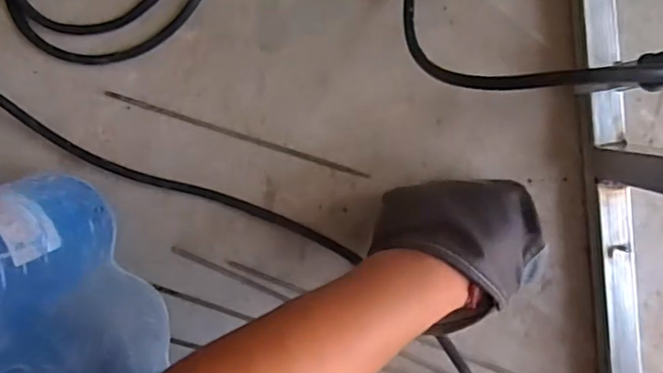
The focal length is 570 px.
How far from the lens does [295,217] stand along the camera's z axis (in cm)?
51.0

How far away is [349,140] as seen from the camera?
50.7cm

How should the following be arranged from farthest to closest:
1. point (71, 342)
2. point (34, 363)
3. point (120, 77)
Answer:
point (120, 77)
point (71, 342)
point (34, 363)

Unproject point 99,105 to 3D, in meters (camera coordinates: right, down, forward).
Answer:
(-0.211, -0.073, 0.491)

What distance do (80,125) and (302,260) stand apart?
0.24 metres

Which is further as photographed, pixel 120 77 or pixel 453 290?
pixel 120 77

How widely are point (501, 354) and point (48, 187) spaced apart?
0.41m

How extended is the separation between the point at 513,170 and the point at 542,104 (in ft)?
0.19

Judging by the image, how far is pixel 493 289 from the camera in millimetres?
389

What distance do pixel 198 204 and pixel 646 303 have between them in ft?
1.30

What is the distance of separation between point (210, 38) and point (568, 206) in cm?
34.2

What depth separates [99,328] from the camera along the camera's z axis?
41.0 cm

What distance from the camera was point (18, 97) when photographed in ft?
1.59

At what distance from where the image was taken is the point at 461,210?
0.41m

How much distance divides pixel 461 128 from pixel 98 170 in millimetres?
327

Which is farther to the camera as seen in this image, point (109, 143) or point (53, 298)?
point (109, 143)

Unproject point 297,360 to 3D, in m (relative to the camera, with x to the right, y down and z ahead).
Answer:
(-0.019, 0.092, 0.303)

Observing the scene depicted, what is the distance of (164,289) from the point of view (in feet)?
1.68

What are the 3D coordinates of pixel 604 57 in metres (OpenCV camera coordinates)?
(0.212, -0.102, 0.465)

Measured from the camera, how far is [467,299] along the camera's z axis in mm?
390

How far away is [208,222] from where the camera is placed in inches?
20.02

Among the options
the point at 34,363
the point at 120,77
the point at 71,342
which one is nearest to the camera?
the point at 34,363
